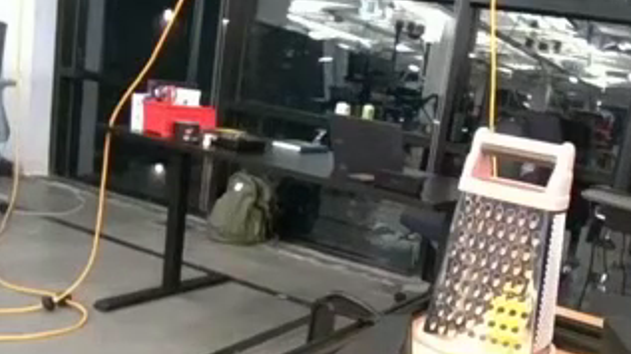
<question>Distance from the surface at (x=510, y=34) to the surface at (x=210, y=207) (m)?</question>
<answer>2.13 m</answer>
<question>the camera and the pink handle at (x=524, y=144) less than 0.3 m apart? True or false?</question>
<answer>false</answer>
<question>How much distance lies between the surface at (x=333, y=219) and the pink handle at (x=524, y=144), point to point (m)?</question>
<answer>3.30 m</answer>
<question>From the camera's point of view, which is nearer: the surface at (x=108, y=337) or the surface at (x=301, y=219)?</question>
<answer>the surface at (x=108, y=337)</answer>
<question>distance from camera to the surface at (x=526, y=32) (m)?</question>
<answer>3.48 m</answer>
